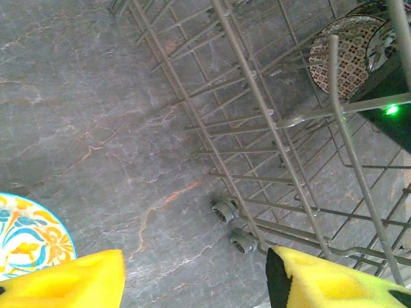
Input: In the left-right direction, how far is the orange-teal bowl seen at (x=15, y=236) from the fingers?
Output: 5.9 inches to the left
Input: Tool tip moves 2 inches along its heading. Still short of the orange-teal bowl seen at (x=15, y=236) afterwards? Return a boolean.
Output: True
